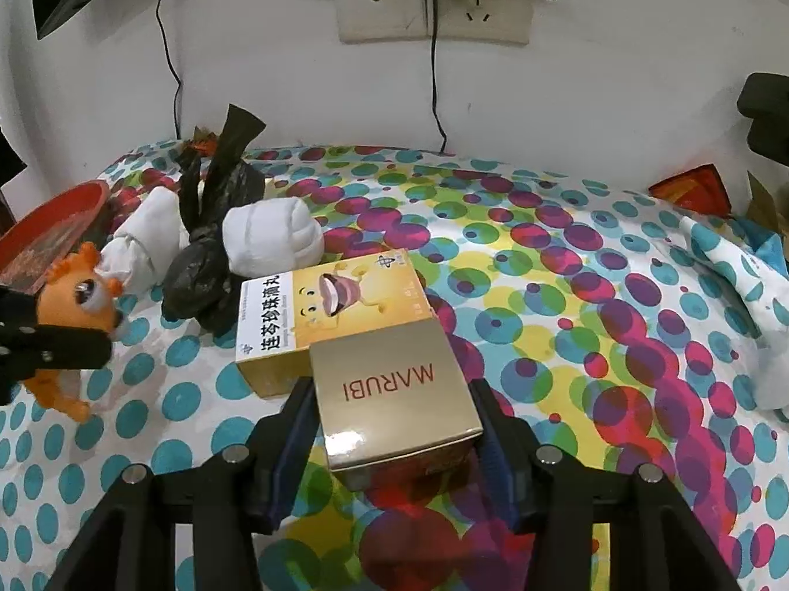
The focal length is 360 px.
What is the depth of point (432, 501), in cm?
11.7
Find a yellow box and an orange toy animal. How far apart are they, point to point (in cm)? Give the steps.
Yellow box: at (292, 310), depth ≈ 15.3 cm
Orange toy animal: at (92, 303), depth ≈ 11.8 cm
Offset across the image ≈ 9.0 cm
Depth offset = 15.3 - 11.8 = 3.5 cm
Distance = √(offset across the image² + depth offset²) = √(9.0² + 3.5²) = 9.7 cm
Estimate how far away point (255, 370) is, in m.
0.141
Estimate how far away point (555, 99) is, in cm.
24.9
